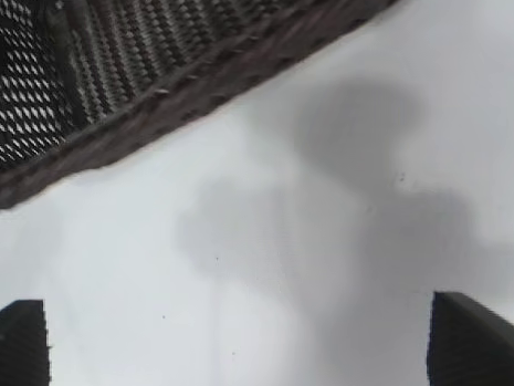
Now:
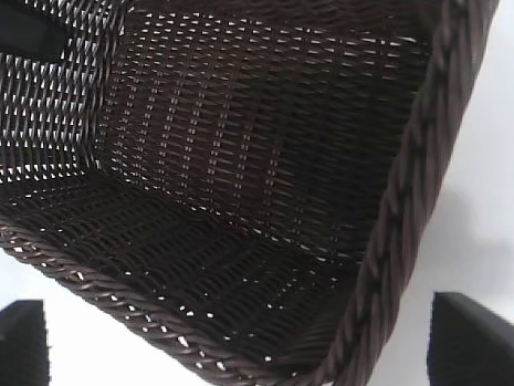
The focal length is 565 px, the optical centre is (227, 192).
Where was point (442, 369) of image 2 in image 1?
on the gripper
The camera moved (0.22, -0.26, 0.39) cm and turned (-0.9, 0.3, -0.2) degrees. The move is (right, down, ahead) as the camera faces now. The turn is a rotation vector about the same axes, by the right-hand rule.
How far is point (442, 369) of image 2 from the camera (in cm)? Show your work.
Match in image 1: it moves with the camera, so can't triangulate
Estimated depth ≈ 11.5 cm
